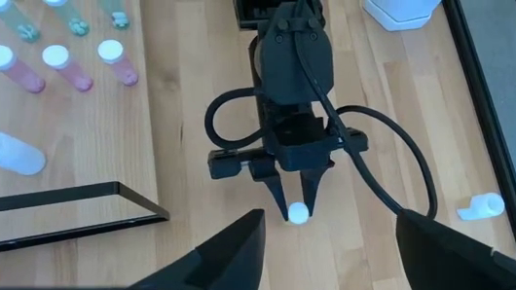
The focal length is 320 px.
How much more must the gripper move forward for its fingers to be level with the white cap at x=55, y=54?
27.2 cm.
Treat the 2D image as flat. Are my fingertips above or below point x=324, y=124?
Below.
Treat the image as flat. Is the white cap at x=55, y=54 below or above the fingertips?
Above.
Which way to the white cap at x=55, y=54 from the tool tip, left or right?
Left.
